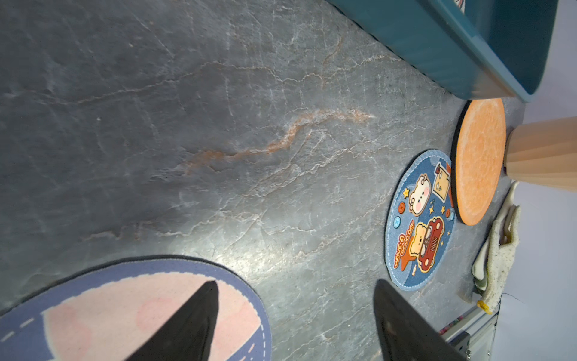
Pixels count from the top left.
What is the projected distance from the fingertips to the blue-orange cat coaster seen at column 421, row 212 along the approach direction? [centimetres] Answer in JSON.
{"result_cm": 15.5}
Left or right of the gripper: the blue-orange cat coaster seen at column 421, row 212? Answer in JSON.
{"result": "right"}
